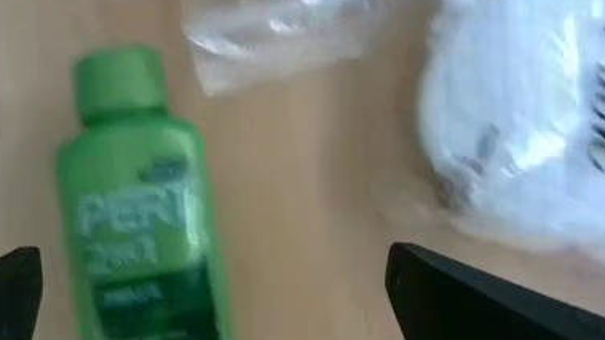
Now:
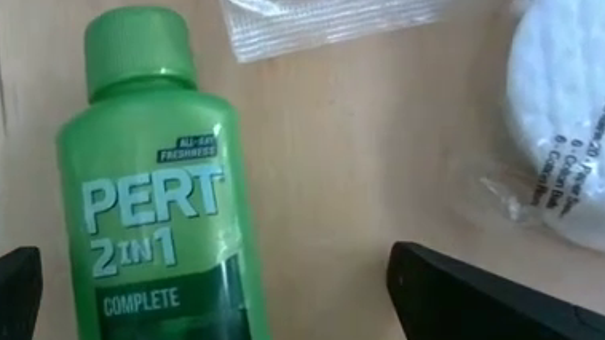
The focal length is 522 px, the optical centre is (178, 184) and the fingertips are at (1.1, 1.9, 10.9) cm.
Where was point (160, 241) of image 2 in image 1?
[142, 244]
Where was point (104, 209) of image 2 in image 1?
[97, 219]
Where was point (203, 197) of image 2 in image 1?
[177, 209]
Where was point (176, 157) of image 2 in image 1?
[155, 176]
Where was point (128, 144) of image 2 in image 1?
[116, 166]
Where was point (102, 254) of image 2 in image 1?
[97, 255]
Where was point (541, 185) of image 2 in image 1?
[443, 193]
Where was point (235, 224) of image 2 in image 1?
[202, 229]
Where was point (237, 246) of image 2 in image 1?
[204, 248]
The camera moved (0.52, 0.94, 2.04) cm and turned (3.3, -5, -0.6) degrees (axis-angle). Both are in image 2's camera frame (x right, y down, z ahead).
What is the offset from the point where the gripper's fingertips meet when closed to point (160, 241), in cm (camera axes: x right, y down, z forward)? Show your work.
Same point in image 1: (142, 244)
Lens distortion: small
With the camera's turn undone = (142, 244) rotated by (-3.3, 5, 0.6) degrees = (187, 274)
Shift in y = 274 - 241 = 33 px
Pixels from centre = 274 - 184 = 90 px
Depth = (focal length × move down - pixels from centre × move ahead) / shift = (522 × 0.94 - 90 × 2.04) / 33 = (490.68 - 183.6) / 33 = 307.08 / 33 = 9.3 cm
Right of the camera = (x - centre x) × depth / focal length = (160 - 178) × 9.3 / 522 = -0.3 cm
Down from the camera = (y - centre y) × depth / focal length = (241 - 184) × 9.3 / 522 = 1.0 cm
From the fingertips = (right, down, depth) - fingertips = (-0.3, 1.0, 9.3) - (1.1, 1.9, 10.9) = (-1.4, -0.9, -1.6) cm
Between the fingers? maybe
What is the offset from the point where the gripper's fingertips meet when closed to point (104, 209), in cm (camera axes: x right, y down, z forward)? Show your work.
Same point in image 1: (97, 219)
Lens distortion: small
With the camera's turn undone = (97, 219) rotated by (-3.3, 5, 0.6) degrees = (142, 248)
Shift in y = 248 - 209 = 39 px
Pixels from centre = 248 - 184 = 64 px
Depth = (focal length × move down - pixels from centre × move ahead) / shift = (522 × 0.94 - 64 × 2.04) / 39 = (490.68 - 130.56) / 39 = 360.12 / 39 = 9.2 cm
Right of the camera = (x - centre x) × depth / focal length = (104 - 178) × 9.2 / 522 = -1.3 cm
Down from the camera = (y - centre y) × depth / focal length = (209 - 184) × 9.2 / 522 = 0.4 cm
From the fingertips = (right, down, depth) - fingertips = (-1.3, 0.4, 9.2) - (1.1, 1.9, 10.9) = (-2.4, -1.5, -1.7) cm
Between the fingers? no
